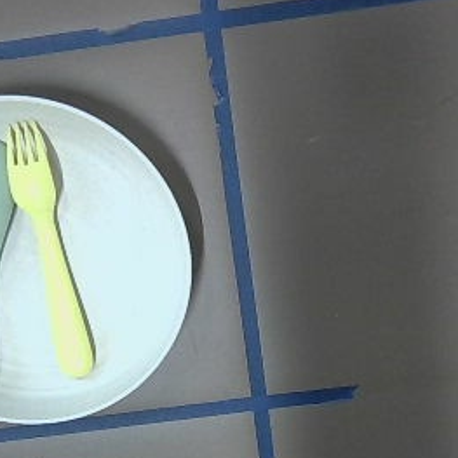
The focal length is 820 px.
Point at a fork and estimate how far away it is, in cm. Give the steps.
Pixel: (28, 154)
Edges: (19, 122), (75, 377)
Size in the image = √((75 − 19)² + (377 − 122)²) = 261 px
True size ≈ 15.6 cm
Distance = focal length × true size / size in the image = 820 × 15.6 / 261 = 49.0 cm
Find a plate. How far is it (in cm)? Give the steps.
Pixel: (121, 223)
Edges: (21, 96), (21, 422)
Size in the image = 422 − 96 = 326 px
True size ≈ 19.5 cm
Distance = focal length × true size / size in the image = 820 × 19.5 / 326 = 49.0 cm
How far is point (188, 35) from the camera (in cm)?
45.9
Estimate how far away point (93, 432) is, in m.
0.531
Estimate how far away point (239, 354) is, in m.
0.514
